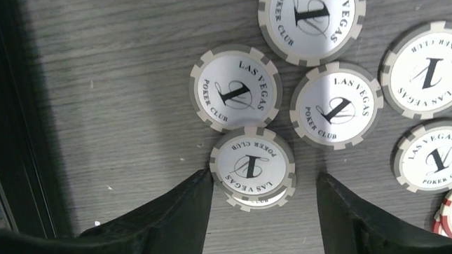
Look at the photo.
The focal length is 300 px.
Can you estimate how wide the white chip seen at (x=235, y=85) actually is? Report lengths in cm. Answer: about 3.9 centimeters
Tell me the distance from the viewpoint to the white chip seen at (x=235, y=85). Report lengths in cm. Answer: about 12.7 centimeters
